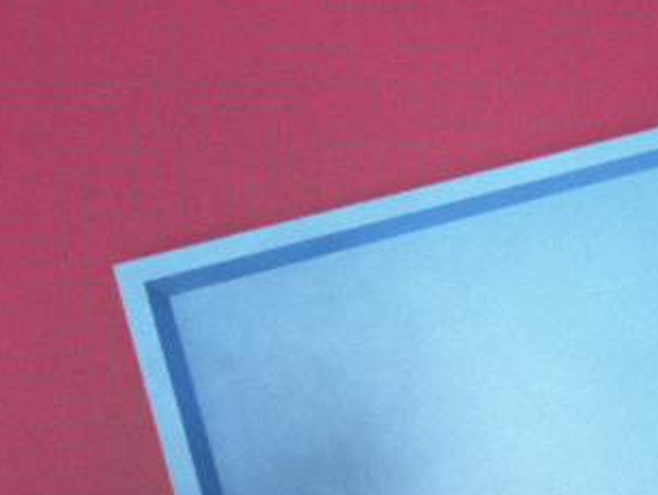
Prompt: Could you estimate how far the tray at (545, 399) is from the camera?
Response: 0.256m

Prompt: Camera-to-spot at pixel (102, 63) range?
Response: 0.300m

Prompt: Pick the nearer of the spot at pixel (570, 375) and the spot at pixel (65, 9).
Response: the spot at pixel (570, 375)

